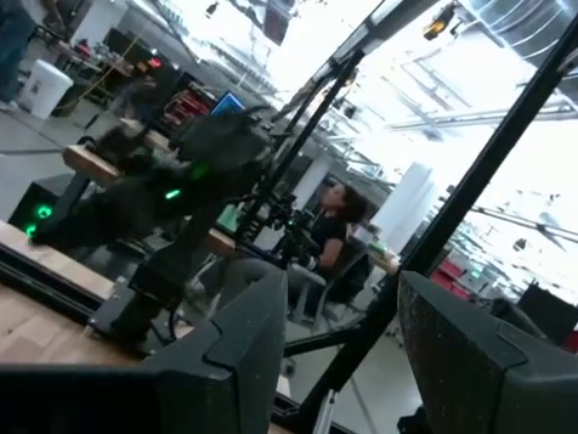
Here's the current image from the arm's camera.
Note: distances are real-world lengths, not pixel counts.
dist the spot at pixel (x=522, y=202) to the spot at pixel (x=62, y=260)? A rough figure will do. 5.1 m.
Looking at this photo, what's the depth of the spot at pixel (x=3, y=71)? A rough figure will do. 4.6 m.
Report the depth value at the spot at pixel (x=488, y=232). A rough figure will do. 4.9 m.
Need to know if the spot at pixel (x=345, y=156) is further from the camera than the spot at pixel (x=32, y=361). Yes.
